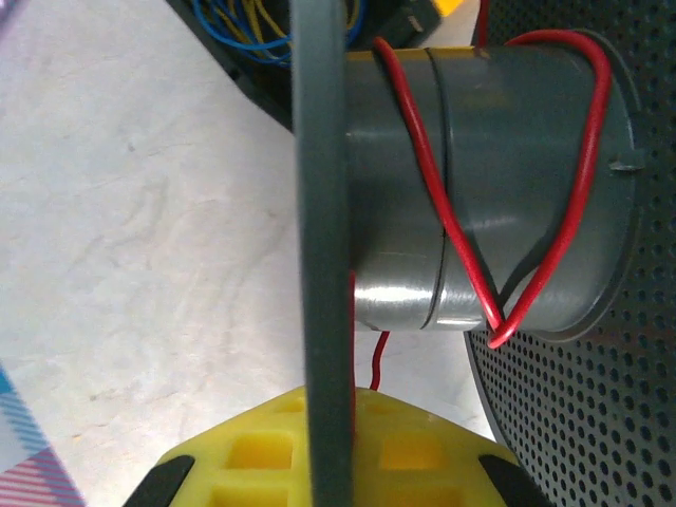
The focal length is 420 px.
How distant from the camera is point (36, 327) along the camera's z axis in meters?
0.456

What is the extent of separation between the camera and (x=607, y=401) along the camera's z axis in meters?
0.089

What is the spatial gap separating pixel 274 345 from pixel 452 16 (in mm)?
292

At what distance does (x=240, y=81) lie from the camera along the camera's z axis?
0.260 meters

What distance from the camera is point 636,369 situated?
81 millimetres

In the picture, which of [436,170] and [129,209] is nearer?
[436,170]

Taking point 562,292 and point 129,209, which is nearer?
point 562,292

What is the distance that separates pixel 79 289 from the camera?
0.429 meters

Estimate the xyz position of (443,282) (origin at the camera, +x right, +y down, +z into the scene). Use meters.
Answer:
(0.024, 0.006, 0.091)

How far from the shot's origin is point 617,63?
0.280ft

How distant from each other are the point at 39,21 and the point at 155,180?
0.206 metres

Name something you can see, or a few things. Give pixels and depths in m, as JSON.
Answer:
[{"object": "spool", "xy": [507, 180], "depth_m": 0.083}]

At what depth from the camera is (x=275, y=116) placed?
0.899 ft

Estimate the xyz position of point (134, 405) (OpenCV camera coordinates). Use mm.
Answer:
(-203, 155, 423)

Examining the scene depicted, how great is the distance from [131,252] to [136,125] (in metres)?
0.121

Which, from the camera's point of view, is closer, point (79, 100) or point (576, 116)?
point (576, 116)

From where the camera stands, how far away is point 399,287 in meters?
0.093

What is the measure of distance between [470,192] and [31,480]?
2.064 feet
